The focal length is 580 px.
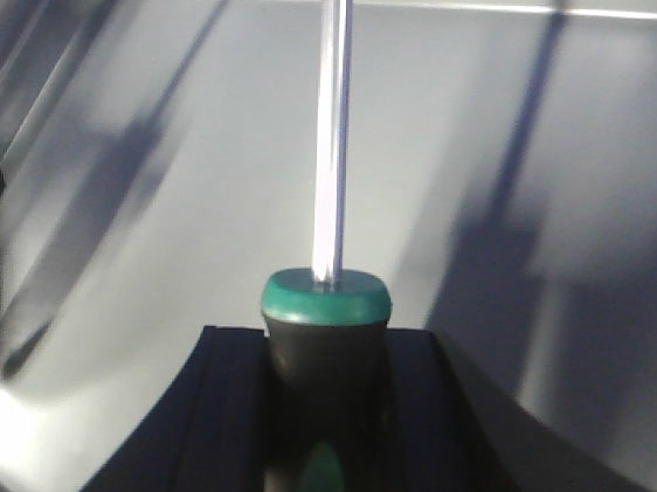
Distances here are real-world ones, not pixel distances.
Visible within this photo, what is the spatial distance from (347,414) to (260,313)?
108 mm

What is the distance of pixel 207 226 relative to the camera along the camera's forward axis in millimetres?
225

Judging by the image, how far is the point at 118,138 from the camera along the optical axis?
0.26 metres

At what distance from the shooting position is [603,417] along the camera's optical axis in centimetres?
15.4

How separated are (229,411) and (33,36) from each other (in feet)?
0.92

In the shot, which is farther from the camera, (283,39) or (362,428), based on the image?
(283,39)

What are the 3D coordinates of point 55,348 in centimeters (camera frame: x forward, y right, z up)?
(23.7, -11.0, -4.1)

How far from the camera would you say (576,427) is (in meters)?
0.16

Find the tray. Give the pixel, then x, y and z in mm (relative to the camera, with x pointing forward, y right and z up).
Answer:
(538, 131), at (183, 67, 36)

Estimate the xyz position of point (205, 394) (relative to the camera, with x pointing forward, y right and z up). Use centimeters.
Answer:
(9.1, -1.9, -2.3)

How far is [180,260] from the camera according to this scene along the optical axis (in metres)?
0.23

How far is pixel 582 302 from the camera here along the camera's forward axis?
0.536 feet

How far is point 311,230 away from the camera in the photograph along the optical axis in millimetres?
205

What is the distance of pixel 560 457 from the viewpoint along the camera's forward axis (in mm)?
71

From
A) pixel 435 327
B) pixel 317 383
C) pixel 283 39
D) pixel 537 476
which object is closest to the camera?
pixel 537 476

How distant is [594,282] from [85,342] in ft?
0.61

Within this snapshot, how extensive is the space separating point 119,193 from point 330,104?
0.572 feet

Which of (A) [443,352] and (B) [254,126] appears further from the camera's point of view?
(B) [254,126]
